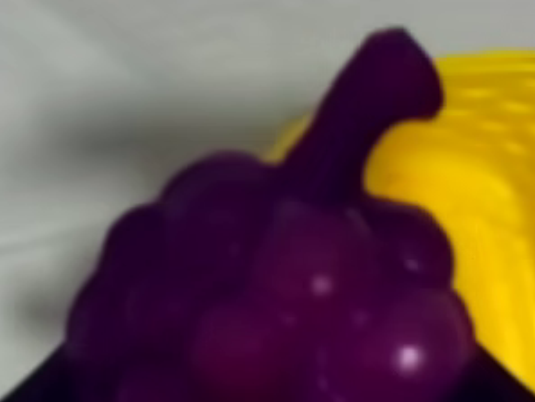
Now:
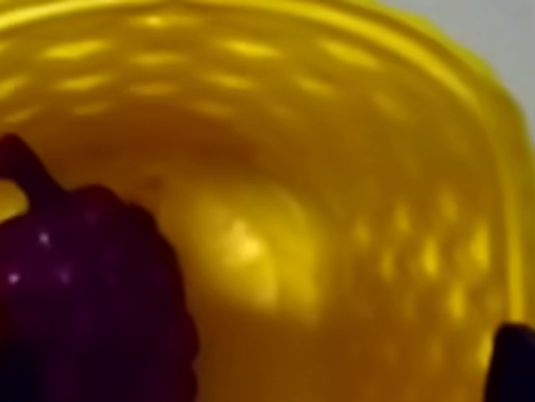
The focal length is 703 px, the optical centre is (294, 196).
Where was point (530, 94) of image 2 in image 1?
out of view
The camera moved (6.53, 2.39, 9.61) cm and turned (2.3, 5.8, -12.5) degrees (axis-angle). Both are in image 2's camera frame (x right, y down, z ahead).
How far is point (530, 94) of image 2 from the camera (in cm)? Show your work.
Same point in image 1: out of view, so can't triangulate
Depth by eye ≈ 28.9 cm
